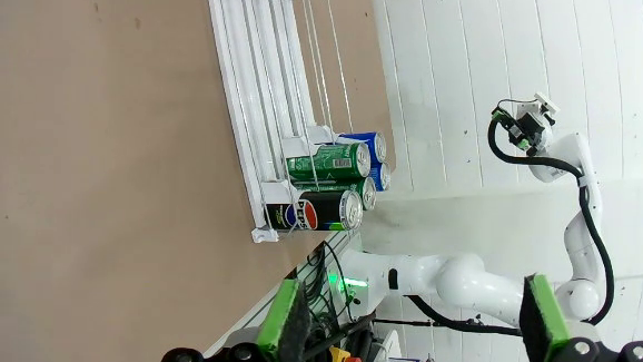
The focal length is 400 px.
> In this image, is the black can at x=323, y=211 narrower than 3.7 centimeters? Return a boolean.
false
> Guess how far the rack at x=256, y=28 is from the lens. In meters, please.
That's 0.582 meters.
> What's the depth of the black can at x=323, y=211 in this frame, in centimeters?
About 53.0 centimeters from the camera.
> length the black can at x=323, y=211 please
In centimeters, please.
About 13.8 centimeters.
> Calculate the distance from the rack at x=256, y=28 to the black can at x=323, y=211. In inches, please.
roughly 11.6 inches
